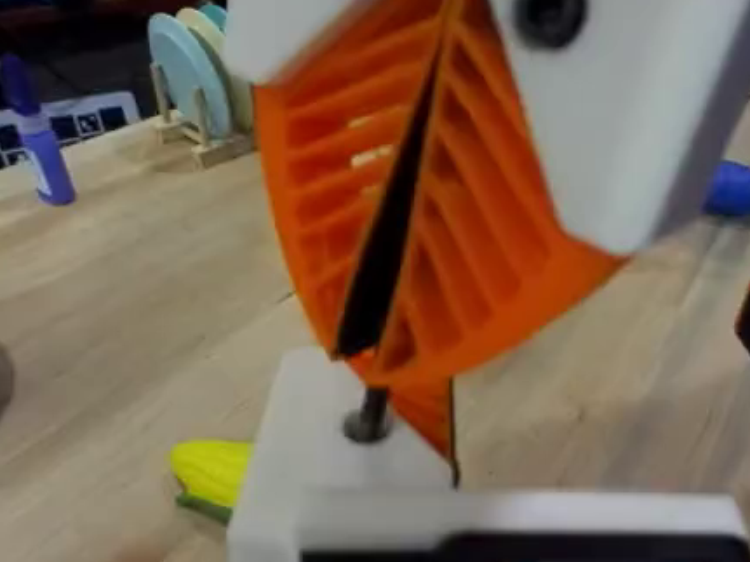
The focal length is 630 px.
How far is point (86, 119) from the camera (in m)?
1.446
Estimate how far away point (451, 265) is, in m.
0.128
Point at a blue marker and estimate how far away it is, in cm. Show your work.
Pixel: (40, 140)
Endpoints: (9, 55), (60, 205)
Size in pixels = √((60 - 9)² + (205 - 55)²) = 158 px
Actual size ≈ 11.8 cm
Distance = focal length × actual size / size in pixels = 630 × 11.8 / 158 = 47.1 cm
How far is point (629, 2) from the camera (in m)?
0.090
